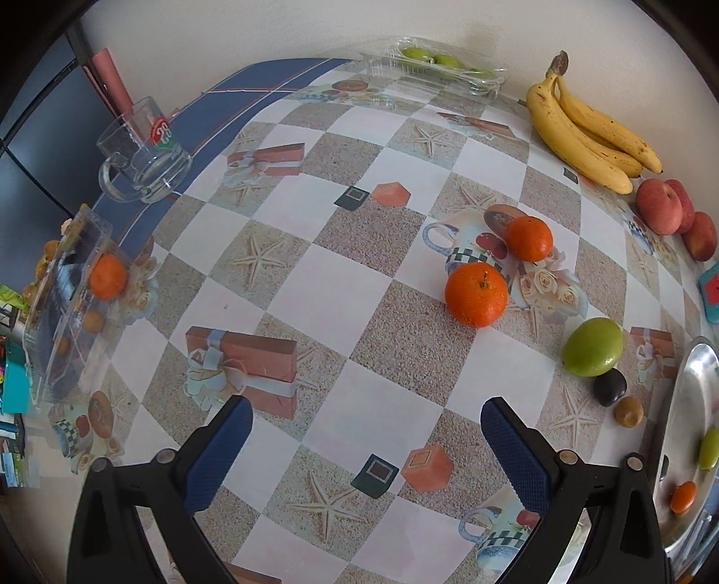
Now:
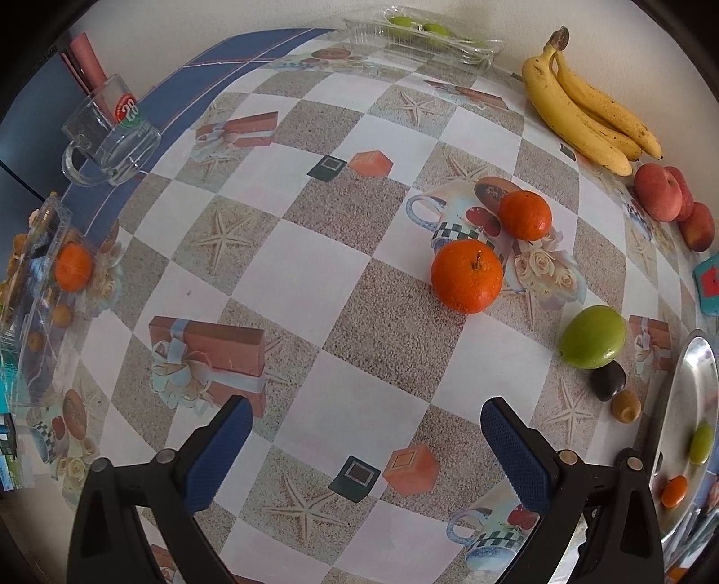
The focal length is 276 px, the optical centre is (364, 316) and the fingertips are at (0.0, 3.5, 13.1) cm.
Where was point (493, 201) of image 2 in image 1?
[500, 227]
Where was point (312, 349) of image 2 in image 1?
[340, 359]
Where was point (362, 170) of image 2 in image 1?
[383, 200]
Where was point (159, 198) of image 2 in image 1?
[194, 219]
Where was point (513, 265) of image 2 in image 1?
[518, 284]
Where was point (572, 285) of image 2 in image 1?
[574, 301]
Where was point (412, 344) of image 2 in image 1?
[428, 355]
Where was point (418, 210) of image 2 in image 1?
[433, 236]
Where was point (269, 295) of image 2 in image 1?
[302, 311]
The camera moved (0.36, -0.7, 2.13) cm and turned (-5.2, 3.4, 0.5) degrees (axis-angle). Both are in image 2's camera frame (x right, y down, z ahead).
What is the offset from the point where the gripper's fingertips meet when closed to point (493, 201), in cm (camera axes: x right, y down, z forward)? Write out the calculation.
Match in image 1: (500, 227)
Lens distortion: too large to triangulate
Depth by eye: about 17.4 cm
Right of the camera: about 9.4 cm
Down from the camera: about -8.4 cm
From the fingertips = (right, down, depth) - fingertips = (9.4, -8.4, 17.4) - (0.0, 3.5, 13.1) = (9.4, -11.9, 4.3) cm
Between the fingers? no
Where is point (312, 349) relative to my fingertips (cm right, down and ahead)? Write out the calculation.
Match in image 1: (340, 359)
Lens distortion: small
Corrected for the turn = (340, 359) rotated by (5.2, -3.4, -0.5) degrees = (324, 334)
Parallax in y = 334 - 349 = -15 px
Pixels from centre = 334 - 316 = 18 px
Depth = (focal length * move down - pixels from centre * move ahead) / parallax = (276 * (-0.7) - 18 * 2.13) / (-15) = (-193.2 - 38.34) / (-15) = -231.54 / (-15) = 15.4 cm
Right of the camera = (x - centre x) * depth / focal length = (312 - 364) * 15.4 / 276 = -2.9 cm
Down from the camera = (y - centre y) * depth / focal length = (349 - 316) * 15.4 / 276 = 1.8 cm
From the fingertips = (right, down, depth) - fingertips = (-2.9, 1.8, 15.4) - (0.0, 3.5, 13.1) = (-2.9, -1.7, 2.3) cm
Between the fingers? no
